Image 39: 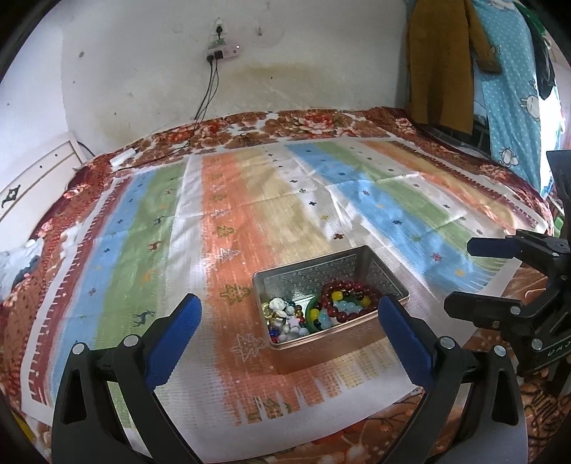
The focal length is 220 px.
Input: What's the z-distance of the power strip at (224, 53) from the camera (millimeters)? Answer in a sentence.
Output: The distance between the camera and the power strip at (224, 53) comes out to 746 millimetres.
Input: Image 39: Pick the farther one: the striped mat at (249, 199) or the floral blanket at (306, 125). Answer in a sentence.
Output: For the striped mat at (249, 199) versus the floral blanket at (306, 125), the deeper object is the floral blanket.
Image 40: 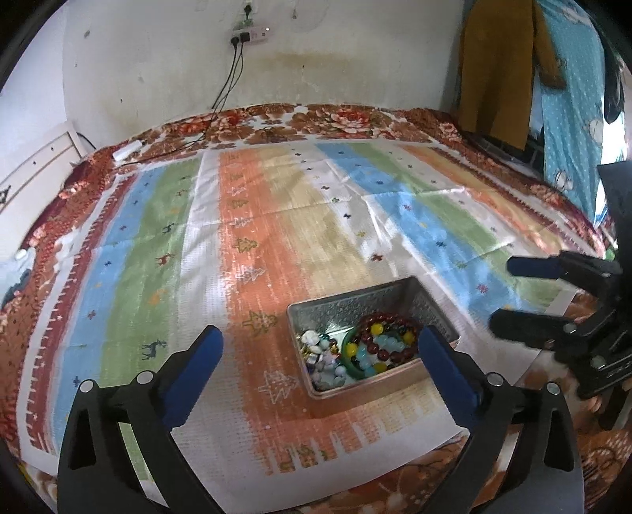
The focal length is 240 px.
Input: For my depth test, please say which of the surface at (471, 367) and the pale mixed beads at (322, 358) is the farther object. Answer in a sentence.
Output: Between the surface at (471, 367) and the pale mixed beads at (322, 358), the more distant from the lens is the pale mixed beads at (322, 358).
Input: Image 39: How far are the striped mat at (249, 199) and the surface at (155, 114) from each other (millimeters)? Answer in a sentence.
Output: The striped mat at (249, 199) and the surface at (155, 114) sit about 904 millimetres from each other.
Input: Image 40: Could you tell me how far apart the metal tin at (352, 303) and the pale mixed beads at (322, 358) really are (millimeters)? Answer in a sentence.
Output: The real-world distance between the metal tin at (352, 303) and the pale mixed beads at (322, 358) is approximately 65 millimetres.
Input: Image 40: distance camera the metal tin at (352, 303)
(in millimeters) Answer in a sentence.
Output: Measured from the camera, the metal tin at (352, 303) is 242 millimetres away.
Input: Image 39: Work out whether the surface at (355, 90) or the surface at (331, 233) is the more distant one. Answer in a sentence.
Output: Seen from the camera, of the surface at (355, 90) and the surface at (331, 233) the further one is the surface at (355, 90).
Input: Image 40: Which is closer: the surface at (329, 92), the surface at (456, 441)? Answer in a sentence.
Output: Between the surface at (456, 441) and the surface at (329, 92), the nearer to the camera turns out to be the surface at (456, 441).
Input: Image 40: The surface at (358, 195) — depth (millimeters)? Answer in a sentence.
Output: Measured from the camera, the surface at (358, 195) is 504 millimetres away.
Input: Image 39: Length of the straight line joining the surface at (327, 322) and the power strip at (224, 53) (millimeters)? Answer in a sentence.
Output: The surface at (327, 322) and the power strip at (224, 53) sit about 1153 millimetres from each other.
